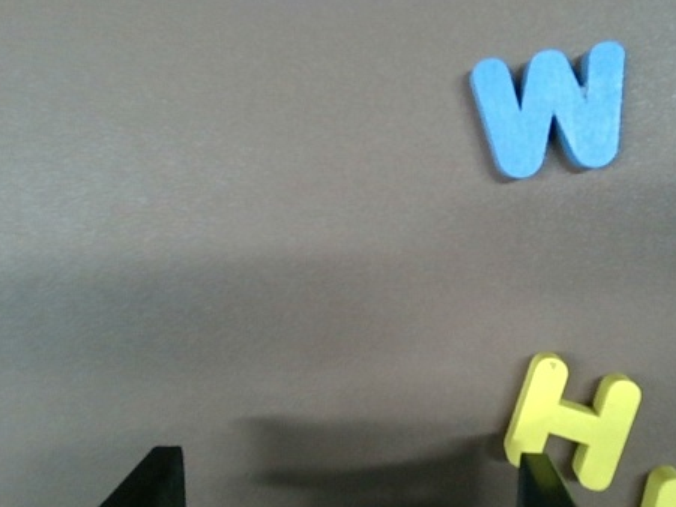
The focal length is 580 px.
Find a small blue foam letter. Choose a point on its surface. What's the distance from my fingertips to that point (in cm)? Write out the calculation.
Where the fingertips would meet: pixel (351, 481), depth: about 16.4 cm
Small blue foam letter: pixel (585, 108), depth: about 14.8 cm
Ahead = object depth - fingertip depth = 14.8 - 16.4 = -1.6 cm
Right of the fingertips: about 6.1 cm
Down from the fingertips: about -10.1 cm
Total distance = sqrt(ahead^2 + right^2 + down^2) = sqrt((-1.6)^2 + 6.1^2 + (-10.1)^2) = 11.9 cm
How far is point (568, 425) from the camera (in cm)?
15.6
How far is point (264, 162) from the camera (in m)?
0.162
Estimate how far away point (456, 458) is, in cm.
16.6
